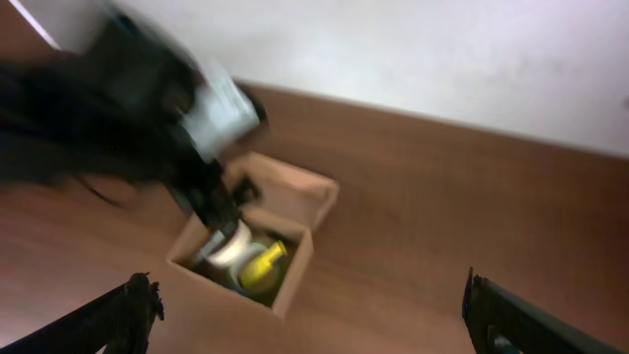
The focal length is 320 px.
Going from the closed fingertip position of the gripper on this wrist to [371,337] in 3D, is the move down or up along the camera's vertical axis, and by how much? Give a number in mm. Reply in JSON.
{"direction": "down", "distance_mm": 230}

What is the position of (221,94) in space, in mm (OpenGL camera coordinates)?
(-85, 77, -300)

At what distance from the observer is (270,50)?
71.2 centimetres

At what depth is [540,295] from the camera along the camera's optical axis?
0.541 metres

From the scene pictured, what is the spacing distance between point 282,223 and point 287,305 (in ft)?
0.457

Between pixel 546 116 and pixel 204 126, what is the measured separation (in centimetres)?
68.2

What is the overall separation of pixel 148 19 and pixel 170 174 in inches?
24.90

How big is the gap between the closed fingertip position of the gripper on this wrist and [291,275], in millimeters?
447

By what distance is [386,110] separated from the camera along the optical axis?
2.473ft

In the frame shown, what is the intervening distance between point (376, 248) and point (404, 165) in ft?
0.634

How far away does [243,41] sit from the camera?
714 mm

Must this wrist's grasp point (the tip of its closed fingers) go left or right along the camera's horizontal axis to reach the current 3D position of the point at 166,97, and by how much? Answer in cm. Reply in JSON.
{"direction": "left", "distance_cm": 10.4}

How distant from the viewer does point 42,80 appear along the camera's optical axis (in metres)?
0.201

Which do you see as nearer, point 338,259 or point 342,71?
point 338,259

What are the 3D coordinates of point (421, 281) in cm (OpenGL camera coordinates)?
(19.3, -18.6, -56.1)

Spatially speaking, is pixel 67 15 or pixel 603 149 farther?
pixel 67 15

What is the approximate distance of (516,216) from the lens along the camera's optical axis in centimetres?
61.2

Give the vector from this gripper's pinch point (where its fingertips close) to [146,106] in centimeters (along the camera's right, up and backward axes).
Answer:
(-11.4, 8.3, -12.6)

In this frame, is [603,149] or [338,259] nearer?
[338,259]

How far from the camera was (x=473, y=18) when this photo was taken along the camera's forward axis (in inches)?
20.53

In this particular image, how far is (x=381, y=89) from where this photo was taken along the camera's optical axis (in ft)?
2.355

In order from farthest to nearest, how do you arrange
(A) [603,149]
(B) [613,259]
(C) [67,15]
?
(C) [67,15] → (A) [603,149] → (B) [613,259]

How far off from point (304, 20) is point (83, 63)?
50.2cm

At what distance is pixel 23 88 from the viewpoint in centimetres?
18.8

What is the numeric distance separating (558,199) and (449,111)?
276 millimetres

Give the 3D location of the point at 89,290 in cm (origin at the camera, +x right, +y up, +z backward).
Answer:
(-40.6, -20.9, -57.8)

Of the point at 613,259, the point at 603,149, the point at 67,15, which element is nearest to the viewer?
the point at 613,259
